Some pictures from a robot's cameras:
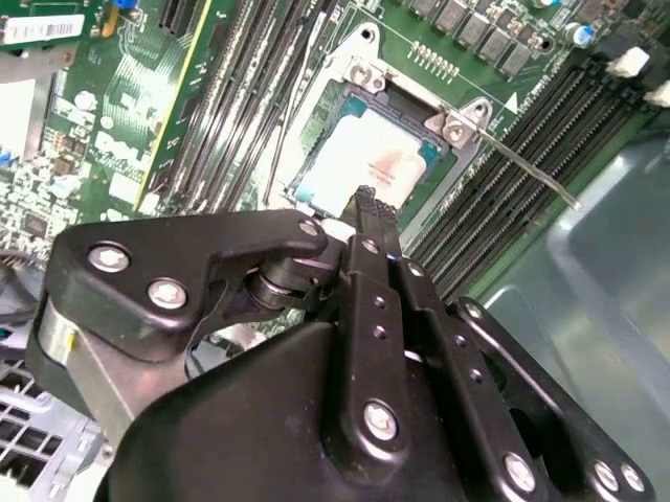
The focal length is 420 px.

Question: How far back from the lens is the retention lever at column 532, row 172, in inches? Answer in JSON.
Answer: {"answer_in": 7.2}

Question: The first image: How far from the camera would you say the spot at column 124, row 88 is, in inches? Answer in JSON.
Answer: {"answer_in": 6.9}

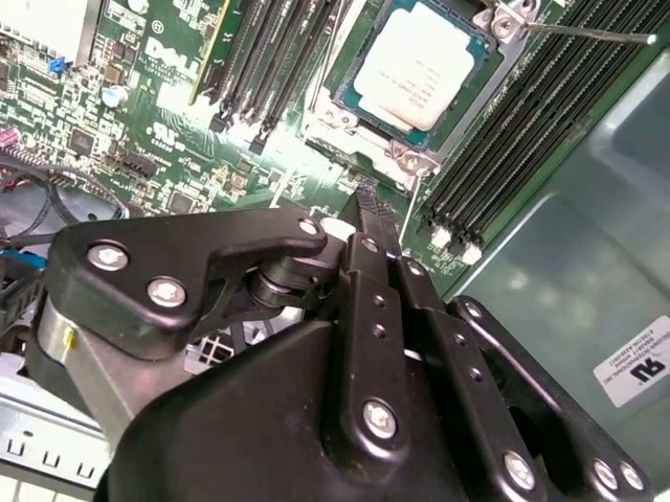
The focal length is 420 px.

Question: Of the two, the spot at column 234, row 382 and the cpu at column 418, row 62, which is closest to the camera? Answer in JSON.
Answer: {"answer": "spot at column 234, row 382"}

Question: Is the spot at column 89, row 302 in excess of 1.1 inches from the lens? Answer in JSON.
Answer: {"answer": true}

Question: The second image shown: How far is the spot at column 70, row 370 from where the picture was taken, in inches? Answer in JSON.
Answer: {"answer_in": 2.8}

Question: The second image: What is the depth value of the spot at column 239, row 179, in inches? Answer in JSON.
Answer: {"answer_in": 8.7}

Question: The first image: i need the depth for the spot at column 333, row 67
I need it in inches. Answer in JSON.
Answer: {"answer_in": 6.6}

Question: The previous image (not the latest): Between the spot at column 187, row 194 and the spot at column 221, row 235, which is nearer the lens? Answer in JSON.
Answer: {"answer": "spot at column 221, row 235"}

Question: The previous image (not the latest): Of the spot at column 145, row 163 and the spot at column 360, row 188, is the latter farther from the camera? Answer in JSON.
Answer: {"answer": false}

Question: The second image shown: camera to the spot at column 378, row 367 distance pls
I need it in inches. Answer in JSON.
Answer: {"answer_in": 2.9}

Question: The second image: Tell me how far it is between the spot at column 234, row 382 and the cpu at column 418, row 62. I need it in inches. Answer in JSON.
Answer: {"answer_in": 6.5}

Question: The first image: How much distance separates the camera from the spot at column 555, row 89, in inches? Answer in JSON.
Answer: {"answer_in": 6.4}

